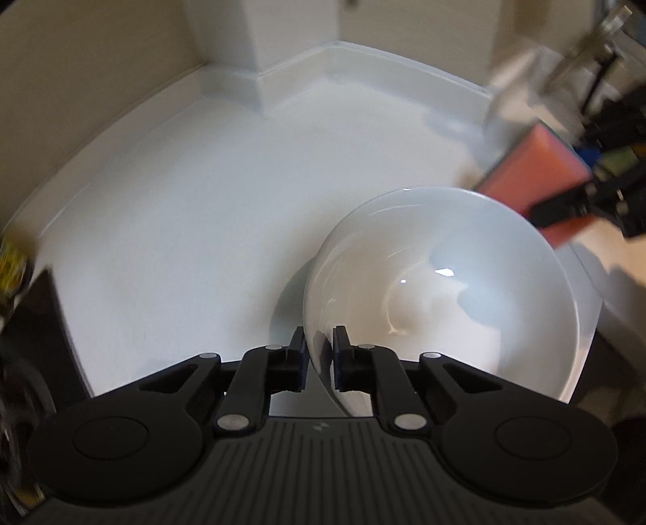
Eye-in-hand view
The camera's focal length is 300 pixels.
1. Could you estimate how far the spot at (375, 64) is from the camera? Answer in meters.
0.351 meters or so.
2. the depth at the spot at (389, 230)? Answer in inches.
Approximately 7.6 inches.
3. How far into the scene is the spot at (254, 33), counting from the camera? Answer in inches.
Somewhere near 11.2 inches.
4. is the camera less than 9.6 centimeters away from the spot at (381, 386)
yep
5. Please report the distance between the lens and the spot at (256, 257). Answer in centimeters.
I'd say 25.3 centimeters.
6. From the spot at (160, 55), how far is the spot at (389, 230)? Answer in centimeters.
42.8 centimeters
